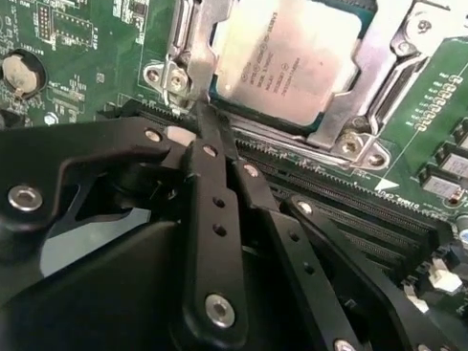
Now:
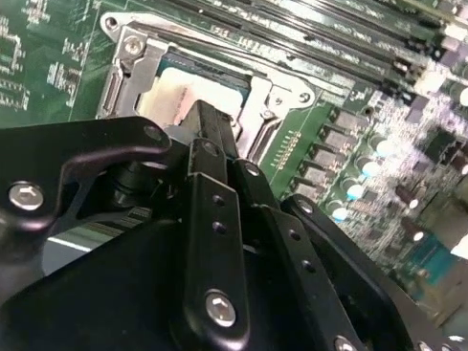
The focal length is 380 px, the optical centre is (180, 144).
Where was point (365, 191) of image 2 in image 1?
out of view
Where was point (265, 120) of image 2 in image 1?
[399, 57]
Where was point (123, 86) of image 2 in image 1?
[195, 15]
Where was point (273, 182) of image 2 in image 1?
[409, 148]
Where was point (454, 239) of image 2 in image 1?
out of view
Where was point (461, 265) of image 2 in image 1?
out of view
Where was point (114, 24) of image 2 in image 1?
out of view
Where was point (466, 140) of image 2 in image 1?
out of view
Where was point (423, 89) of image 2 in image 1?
out of view
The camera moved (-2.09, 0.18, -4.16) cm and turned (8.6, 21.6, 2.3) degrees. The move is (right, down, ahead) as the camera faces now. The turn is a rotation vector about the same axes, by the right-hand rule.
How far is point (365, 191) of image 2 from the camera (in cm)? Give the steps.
Same point in image 1: out of view, so can't triangulate
Depth ≈ 19.9 cm
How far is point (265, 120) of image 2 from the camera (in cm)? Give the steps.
Same point in image 1: (399, 57)
Lens distortion: small
Corrected for the turn = (399, 57) rotated by (-8.6, -21.6, -2.3) degrees = (231, 118)
Disparity in x = 231 − 265 = -34 px
Pixels from centre = 231 − 180 = 51 px
Depth = (focal length × move right − pixels from centre × move ahead) ÷ disparity = (380 × (-2.09) − 51 × (-4.16)) ÷ (-34) = (-794.2 − (-212.16)) ÷ (-34) = -582.04 ÷ (-34) = 17.1 cm
